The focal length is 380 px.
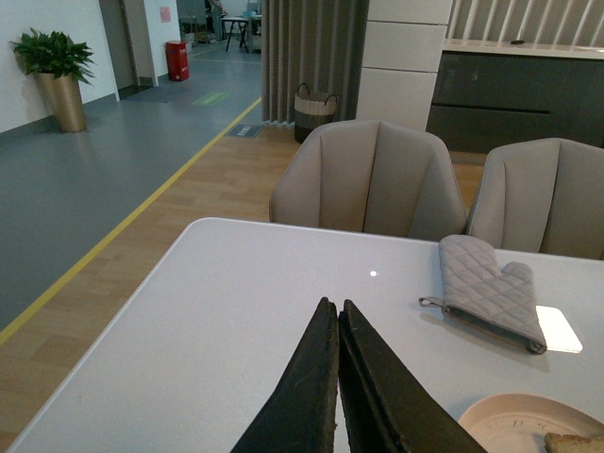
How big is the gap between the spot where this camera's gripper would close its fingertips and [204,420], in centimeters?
40.7

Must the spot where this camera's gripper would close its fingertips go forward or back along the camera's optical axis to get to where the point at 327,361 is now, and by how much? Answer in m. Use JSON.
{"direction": "back", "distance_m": 0.028}

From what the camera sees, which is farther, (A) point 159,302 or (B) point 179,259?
(B) point 179,259

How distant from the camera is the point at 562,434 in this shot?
42.2 centimetres

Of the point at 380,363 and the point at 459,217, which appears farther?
the point at 459,217

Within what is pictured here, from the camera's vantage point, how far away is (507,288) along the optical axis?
608 mm

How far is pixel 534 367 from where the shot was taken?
0.51 meters

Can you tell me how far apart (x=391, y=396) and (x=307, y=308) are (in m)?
0.55

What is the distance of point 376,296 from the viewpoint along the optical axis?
632 mm

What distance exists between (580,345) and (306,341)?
631mm

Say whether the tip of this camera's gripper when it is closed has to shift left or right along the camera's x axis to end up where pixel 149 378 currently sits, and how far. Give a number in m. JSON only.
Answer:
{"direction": "left", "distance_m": 0.204}

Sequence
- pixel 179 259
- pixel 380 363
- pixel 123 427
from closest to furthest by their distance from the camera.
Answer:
pixel 380 363, pixel 123 427, pixel 179 259

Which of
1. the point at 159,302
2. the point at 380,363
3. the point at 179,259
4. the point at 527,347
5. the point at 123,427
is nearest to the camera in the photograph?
the point at 380,363

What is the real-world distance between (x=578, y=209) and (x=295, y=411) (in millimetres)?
993

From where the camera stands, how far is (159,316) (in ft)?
1.90

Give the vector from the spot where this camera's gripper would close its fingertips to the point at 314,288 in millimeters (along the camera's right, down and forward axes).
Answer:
(15, 76, 550)

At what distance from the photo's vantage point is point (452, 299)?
577mm

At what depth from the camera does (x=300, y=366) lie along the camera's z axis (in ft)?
0.24

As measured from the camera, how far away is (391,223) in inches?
35.48

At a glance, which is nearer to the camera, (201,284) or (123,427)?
(123,427)

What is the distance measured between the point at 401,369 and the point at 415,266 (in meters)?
0.67

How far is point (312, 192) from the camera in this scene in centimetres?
86.7

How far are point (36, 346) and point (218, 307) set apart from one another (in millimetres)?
1186

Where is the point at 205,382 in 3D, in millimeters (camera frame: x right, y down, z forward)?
(-122, 193, 480)

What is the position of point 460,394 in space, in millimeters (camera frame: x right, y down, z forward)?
(199, 203, 468)

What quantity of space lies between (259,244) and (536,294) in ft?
1.68

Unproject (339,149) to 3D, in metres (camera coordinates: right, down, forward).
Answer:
(0.087, -0.185, 0.852)
